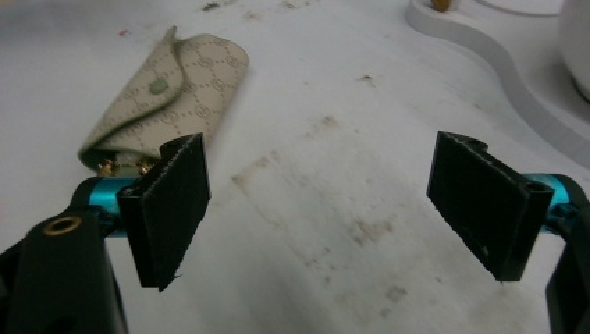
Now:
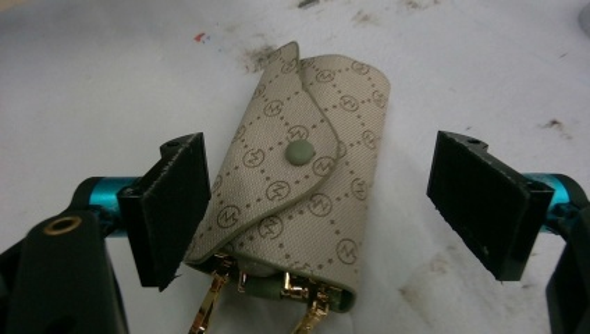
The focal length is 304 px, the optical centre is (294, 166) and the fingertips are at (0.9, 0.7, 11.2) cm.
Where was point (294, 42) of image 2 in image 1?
[174, 26]
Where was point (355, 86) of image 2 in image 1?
[212, 52]
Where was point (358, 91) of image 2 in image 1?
[214, 55]
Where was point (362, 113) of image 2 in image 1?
[215, 68]
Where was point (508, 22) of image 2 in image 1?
[356, 16]
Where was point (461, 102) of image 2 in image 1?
[306, 67]
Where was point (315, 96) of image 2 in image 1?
[181, 57]
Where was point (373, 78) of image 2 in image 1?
[229, 48]
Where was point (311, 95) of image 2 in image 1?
[178, 57]
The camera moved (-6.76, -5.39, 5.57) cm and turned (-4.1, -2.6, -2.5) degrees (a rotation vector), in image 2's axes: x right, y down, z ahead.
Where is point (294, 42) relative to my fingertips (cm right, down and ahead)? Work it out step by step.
Same point in image 1: (174, 26)
Lens distortion: small
Without the rotation = (174, 26) rotated by (4.1, 2.6, 2.5) degrees = (192, -4)
Shift in x = 192 - 294 = -102 px
Pixels from centre = 192 - 294 = -102 px
Depth = (focal length * move right - pixels from centre * move ahead) / shift = (304 * (-6.76) - (-102) * 5.57) / (-102) = (-2055.04 - (-568.14)) / (-102) = -1486.9 / (-102) = 14.6 cm
Right of the camera = (x - centre x) * depth / focal length = (294 - 294) * 14.6 / 304 = 0.0 cm
Down from the camera = (y - centre y) * depth / focal length = (42 - 166) * 14.6 / 304 = -6.0 cm
From the fingertips = (right, down, depth) - fingertips = (0.0, -6.0, 14.6) - (0.9, 0.7, 11.2) = (-0.9, -6.7, 3.4) cm
Between the fingers? no
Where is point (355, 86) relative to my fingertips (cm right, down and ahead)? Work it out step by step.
Same point in image 1: (212, 52)
Lens distortion: small
Without the rotation = (212, 52) rotated by (4.1, 2.6, 2.5) degrees = (230, 25)
Shift in x = 230 - 355 = -125 px
Pixels from centre = 230 - 294 = -64 px
Depth = (focal length * move right - pixels from centre * move ahead) / shift = (304 * (-6.76) - (-64) * 5.57) / (-125) = (-2055.04 - (-356.48)) / (-125) = -1698.56 / (-125) = 13.6 cm
Right of the camera = (x - centre x) * depth / focal length = (355 - 294) * 13.6 / 304 = 2.7 cm
Down from the camera = (y - centre y) * depth / focal length = (86 - 166) * 13.6 / 304 = -3.6 cm
From the fingertips = (right, down, depth) - fingertips = (2.7, -3.6, 13.6) - (0.9, 0.7, 11.2) = (1.8, -4.3, 2.4) cm
Between the fingers? no
